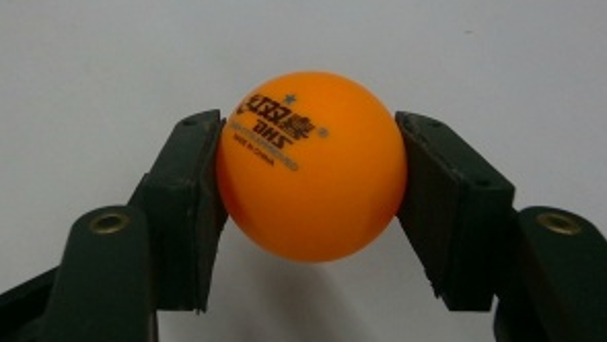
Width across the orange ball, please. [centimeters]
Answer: I'd estimate 3.2 cm.
